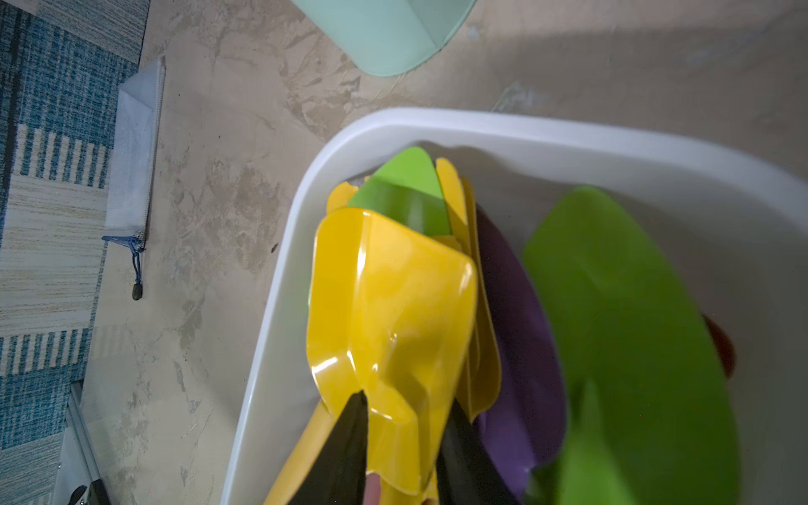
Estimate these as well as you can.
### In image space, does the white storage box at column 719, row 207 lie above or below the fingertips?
above

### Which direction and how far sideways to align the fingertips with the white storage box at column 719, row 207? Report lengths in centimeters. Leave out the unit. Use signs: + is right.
7.3

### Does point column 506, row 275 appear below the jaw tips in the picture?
no

